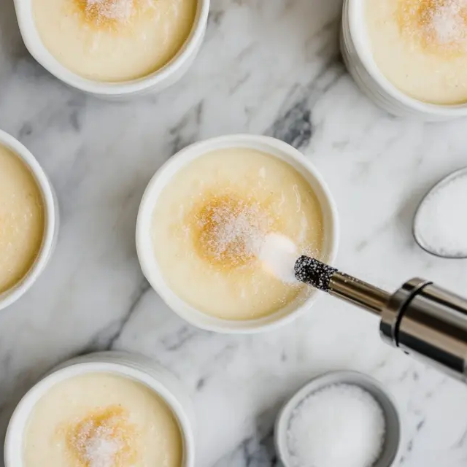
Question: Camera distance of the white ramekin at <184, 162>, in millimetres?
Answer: I'd estimate 452 mm.

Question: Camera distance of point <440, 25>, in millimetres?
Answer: I'd estimate 453 mm.

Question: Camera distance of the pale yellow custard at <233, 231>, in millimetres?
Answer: I'd estimate 447 mm.

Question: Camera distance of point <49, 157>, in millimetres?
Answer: I'd estimate 490 mm.

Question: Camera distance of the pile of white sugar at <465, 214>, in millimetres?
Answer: I'd estimate 474 mm.

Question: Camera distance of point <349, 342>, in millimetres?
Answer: I'd estimate 489 mm.

